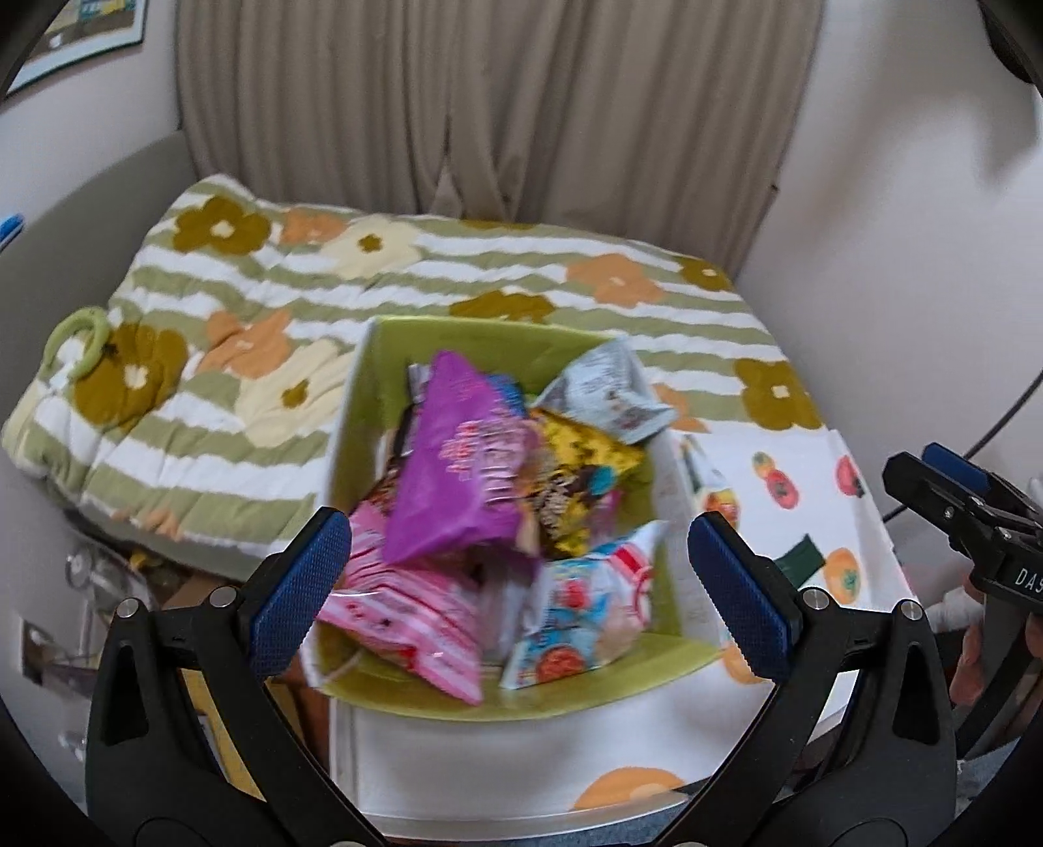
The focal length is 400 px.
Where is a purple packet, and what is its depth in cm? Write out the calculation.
Location: (457, 483)
Edge pixels: (410, 455), (518, 483)
Size in the image = √((518 − 410)² + (483 − 455)²) = 112 px
Actual size ≈ 6.6 cm
Depth = focal length × actual size ÷ size in the image = 400 × 6.6 ÷ 112 = 23.6 cm
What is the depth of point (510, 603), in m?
0.269
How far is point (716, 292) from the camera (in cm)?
117.8
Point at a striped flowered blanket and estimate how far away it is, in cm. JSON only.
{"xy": [226, 289], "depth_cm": 72.4}
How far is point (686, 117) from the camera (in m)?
1.043
